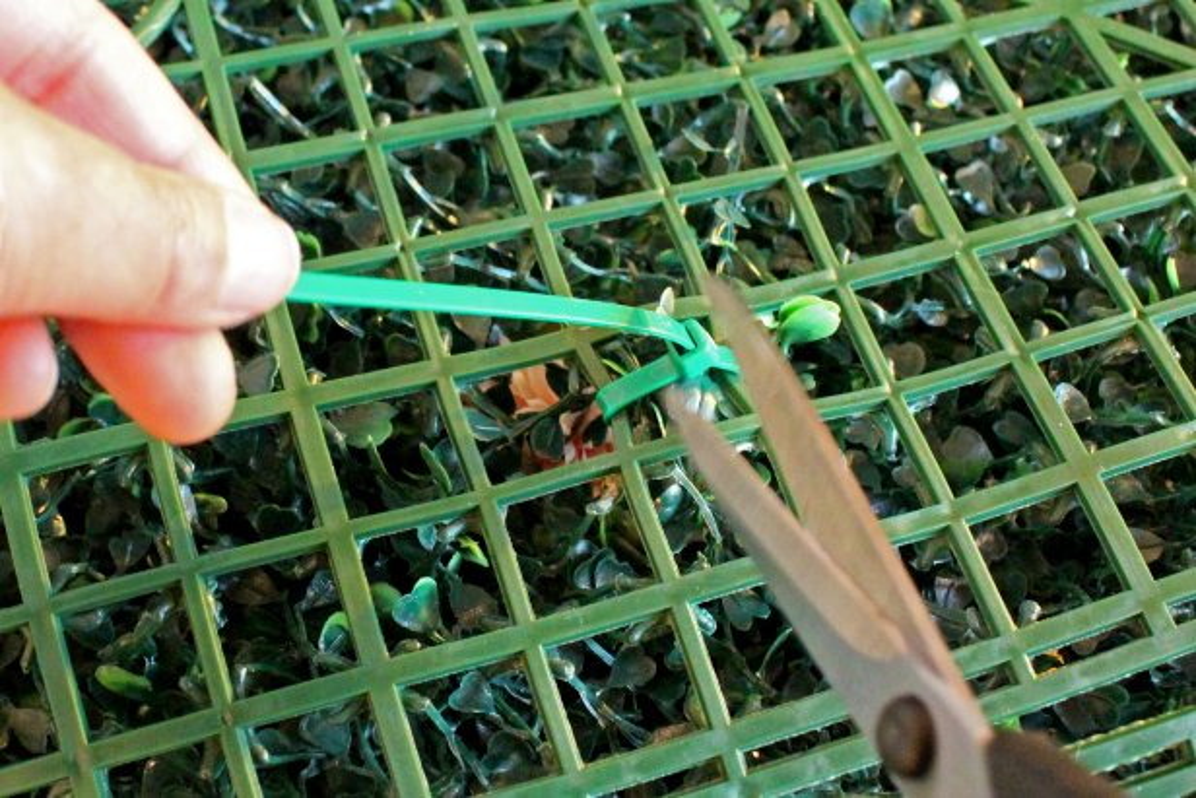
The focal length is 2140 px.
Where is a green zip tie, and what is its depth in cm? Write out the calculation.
Location: (536, 311)
Endpoints: (299, 276), (734, 365)
Apparent size = √((734 − 299)² + (365 − 276)²) = 444 px
Actual size ≈ 6.9 cm
Depth = focal length × actual size / apparent size = 2140 × 6.9 / 444 = 33.3 cm
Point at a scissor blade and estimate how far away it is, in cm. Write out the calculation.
Location: (828, 486)
Endpoints: (707, 284), (979, 723)
Apparent size = √((979 − 707)² + (723 − 284)²) = 516 px
Actual size ≈ 6.8 cm
Depth = focal length × actual size / apparent size = 2140 × 6.8 / 516 = 28.2 cm
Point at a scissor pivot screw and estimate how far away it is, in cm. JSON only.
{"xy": [905, 736], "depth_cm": 25.8}
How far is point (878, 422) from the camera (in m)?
0.340
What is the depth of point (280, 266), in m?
0.274
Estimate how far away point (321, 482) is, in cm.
32.4
